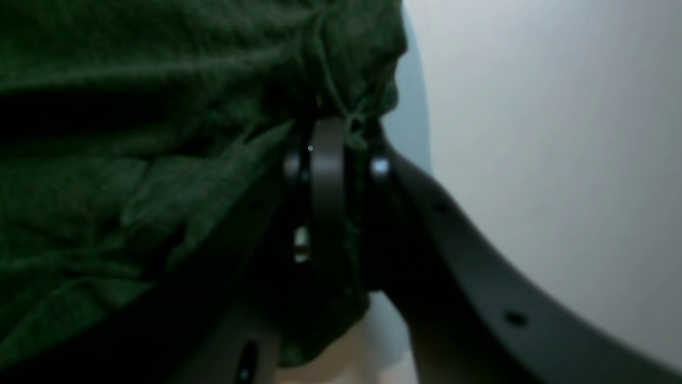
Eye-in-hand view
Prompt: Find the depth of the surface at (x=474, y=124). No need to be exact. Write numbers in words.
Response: One hundred thirty millimetres

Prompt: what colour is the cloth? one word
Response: Green

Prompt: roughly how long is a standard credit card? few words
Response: About 8.6 cm

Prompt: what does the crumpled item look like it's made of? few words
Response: Soft fabric

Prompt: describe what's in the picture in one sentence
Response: A dark gripper is up close against a crumpled dark green cloth lying on a plain pale grey surface.

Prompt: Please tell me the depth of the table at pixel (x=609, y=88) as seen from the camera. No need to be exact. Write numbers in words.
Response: One hundred twenty-five millimetres

